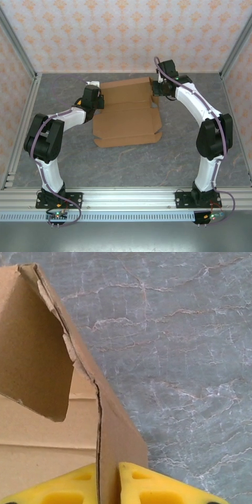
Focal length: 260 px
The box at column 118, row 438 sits 9.5 centimetres from the camera.
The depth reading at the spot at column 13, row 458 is 24.6 centimetres.
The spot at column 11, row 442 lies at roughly 24.9 centimetres from the camera.
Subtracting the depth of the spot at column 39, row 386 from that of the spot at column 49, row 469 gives 13.6 centimetres.
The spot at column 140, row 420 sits 25.6 centimetres from the camera.
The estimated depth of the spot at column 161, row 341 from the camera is 26.8 centimetres.
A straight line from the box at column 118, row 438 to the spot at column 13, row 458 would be 19.3 centimetres long.
